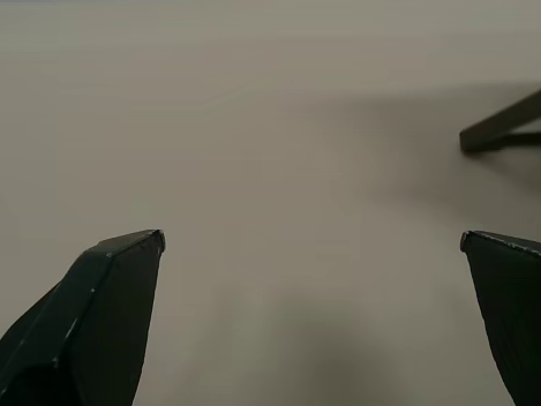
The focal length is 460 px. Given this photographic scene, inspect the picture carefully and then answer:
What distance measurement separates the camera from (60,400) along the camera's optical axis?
0.060 metres

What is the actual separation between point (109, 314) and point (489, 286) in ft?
0.240

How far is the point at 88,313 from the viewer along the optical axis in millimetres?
64

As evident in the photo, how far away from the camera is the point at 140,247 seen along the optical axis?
89 millimetres

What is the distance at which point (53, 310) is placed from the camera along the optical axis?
0.213 ft

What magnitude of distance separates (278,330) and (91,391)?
0.248 feet

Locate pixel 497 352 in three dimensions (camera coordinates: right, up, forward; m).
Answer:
(0.045, -0.030, 0.088)

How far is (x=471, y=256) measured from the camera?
10.0cm

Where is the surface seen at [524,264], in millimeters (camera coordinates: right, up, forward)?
(45, -11, 78)

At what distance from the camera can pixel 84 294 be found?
6.7cm

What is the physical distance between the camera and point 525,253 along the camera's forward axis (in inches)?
3.09

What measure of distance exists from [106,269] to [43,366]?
0.018 m

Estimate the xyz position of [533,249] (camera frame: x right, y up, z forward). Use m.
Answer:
(0.046, -0.008, 0.078)

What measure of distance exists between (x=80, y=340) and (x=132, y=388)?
0.96 inches

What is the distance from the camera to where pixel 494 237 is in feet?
0.302

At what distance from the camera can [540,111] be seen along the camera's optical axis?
0.181 meters

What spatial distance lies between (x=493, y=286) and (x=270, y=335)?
0.216 ft
